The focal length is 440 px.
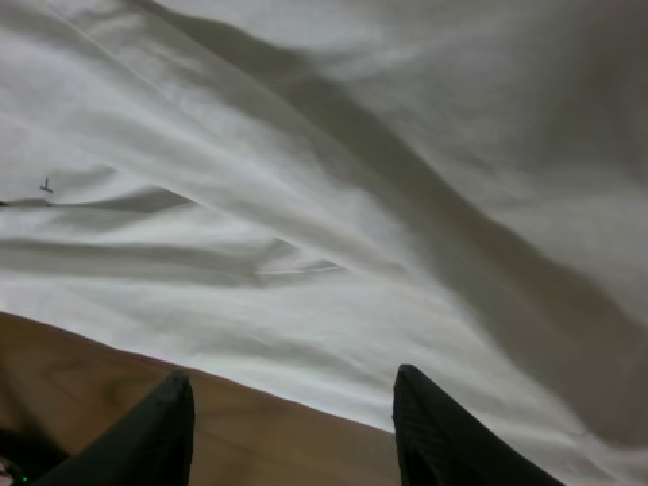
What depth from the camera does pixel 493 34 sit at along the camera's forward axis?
12.4 centimetres

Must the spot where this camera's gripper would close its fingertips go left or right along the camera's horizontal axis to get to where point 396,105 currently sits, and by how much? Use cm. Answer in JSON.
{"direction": "right", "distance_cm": 3.1}

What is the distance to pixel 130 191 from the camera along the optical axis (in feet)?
0.72

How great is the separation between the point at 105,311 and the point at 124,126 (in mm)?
150

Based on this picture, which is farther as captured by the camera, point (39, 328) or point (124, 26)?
point (39, 328)

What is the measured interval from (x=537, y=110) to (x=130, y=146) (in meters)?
0.17

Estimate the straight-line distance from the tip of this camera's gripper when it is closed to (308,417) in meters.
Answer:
0.18

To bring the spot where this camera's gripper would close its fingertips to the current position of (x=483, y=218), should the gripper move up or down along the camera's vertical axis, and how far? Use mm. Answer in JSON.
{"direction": "up", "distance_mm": 43}

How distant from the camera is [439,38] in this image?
13.0 centimetres

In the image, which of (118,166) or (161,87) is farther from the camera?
(118,166)

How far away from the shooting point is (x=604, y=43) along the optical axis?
0.12 m

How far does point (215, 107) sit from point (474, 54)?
0.10 meters

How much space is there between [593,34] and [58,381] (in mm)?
473

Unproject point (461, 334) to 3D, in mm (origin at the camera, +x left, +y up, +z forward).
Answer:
(-55, -37, 182)

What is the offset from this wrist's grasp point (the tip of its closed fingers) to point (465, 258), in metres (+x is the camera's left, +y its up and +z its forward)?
(-0.059, 0.029, 0.069)

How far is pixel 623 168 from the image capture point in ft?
0.42

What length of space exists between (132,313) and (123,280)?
1.16 inches

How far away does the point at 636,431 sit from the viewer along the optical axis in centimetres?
17.2

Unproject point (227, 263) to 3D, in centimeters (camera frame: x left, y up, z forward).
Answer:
(4.9, -1.1, 21.7)

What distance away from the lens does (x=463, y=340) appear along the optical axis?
0.18 meters

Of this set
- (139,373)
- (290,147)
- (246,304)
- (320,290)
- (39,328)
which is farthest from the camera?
(39,328)

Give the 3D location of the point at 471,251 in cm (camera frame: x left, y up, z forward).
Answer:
(-5.2, -0.3, 16.1)

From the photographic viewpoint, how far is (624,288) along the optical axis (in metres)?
0.15

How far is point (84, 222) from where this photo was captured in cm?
24.9

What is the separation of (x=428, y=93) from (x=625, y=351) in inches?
4.39

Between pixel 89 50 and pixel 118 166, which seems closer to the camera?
pixel 89 50

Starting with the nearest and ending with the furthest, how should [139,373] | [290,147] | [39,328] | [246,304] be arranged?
[290,147] < [246,304] < [139,373] < [39,328]
